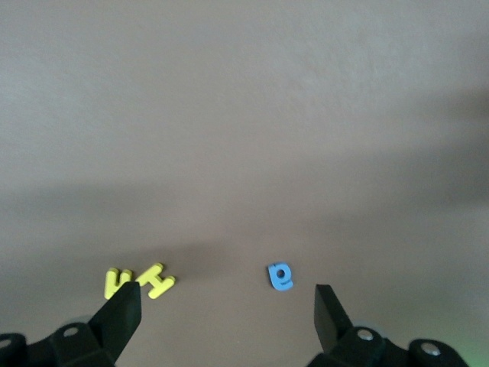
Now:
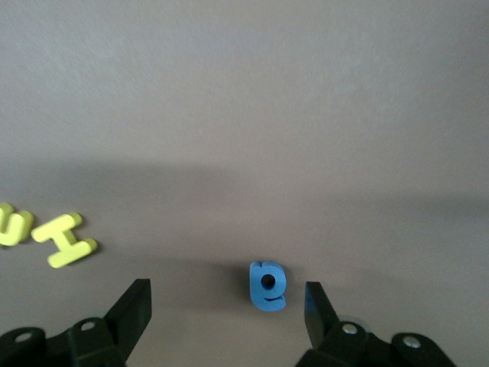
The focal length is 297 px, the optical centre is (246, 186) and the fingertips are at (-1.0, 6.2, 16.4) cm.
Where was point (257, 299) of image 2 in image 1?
[276, 284]
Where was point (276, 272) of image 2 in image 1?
[284, 267]
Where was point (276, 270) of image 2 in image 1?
[284, 266]
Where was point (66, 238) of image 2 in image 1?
[157, 279]
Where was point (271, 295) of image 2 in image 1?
[284, 281]
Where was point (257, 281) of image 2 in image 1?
[274, 275]
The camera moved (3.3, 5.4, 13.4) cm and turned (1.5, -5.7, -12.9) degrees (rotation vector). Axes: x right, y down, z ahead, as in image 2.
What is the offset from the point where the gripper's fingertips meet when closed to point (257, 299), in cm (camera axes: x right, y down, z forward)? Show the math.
Match in image 1: (276, 284)
Lens distortion: small
With the camera's turn undone = (276, 284) rotated by (-1.5, 5.7, 12.9) degrees = (282, 302)
Disparity in x = 282 − 257 = 25 px
Pixels from centre = 282 − 246 = 36 px
Depth = (focal length × move right − pixels from centre × move ahead) ÷ disparity = (297 × 3.3 − 36 × 13.4) ÷ 25 = (980.1 − 482.4) ÷ 25 = 497.7 ÷ 25 = 19.9 cm
Right of the camera = (x − centre x) × depth ÷ focal length = (257 − 246) × 19.9 ÷ 297 = 0.7 cm
Down from the camera = (y − centre y) × depth ÷ focal length = (299 − 186) × 19.9 ÷ 297 = 7.6 cm
Offset = (right, down, depth) − fingertips = (0.7, 7.6, 19.9) − (-1.0, 6.2, 16.4) = (1.7, 1.4, 3.5) cm
Between the fingers? no
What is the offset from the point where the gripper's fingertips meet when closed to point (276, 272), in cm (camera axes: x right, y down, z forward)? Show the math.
Match in image 1: (284, 267)
Lens distortion: small
With the camera's turn undone = (284, 267) rotated by (-1.5, 5.7, 12.9) degrees = (294, 287)
Disparity in x = 294 − 276 = 18 px
Pixels from centre = 294 − 246 = 48 px
Depth = (focal length × move right − pixels from centre × move ahead) ÷ disparity = (297 × 3.3 − 48 × 13.4) ÷ 18 = (980.1 − 643.2) ÷ 18 = 336.9 ÷ 18 = 18.7 cm
Right of the camera = (x − centre x) × depth ÷ focal length = (276 − 246) × 18.7 ÷ 297 = 1.9 cm
Down from the camera = (y − centre y) × depth ÷ focal length = (272 − 186) × 18.7 ÷ 297 = 5.4 cm
Offset = (right, down, depth) − fingertips = (1.9, 5.4, 18.7) − (-1.0, 6.2, 16.4) = (2.9, -0.8, 2.3) cm
Between the fingers? no
